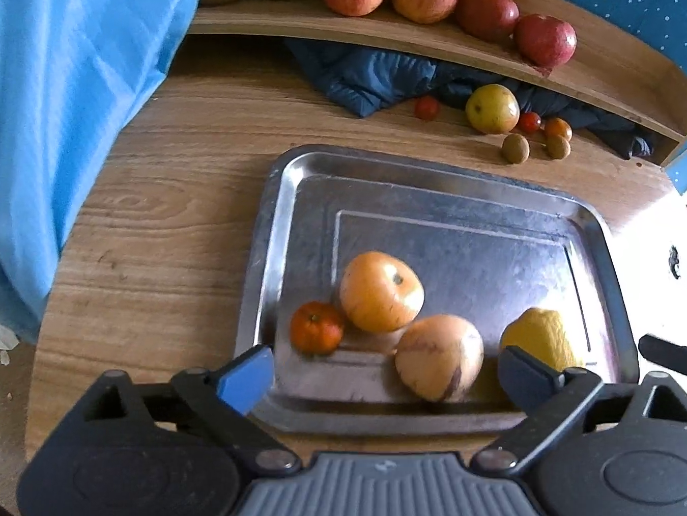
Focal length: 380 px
> Which is the more distant of the steel tray at [494, 248] and the small round brown fruit at [514, 147]?
the small round brown fruit
> To pick up the orange fruit at [316, 324], how wide is it across, in centimetres?
3.0 centimetres
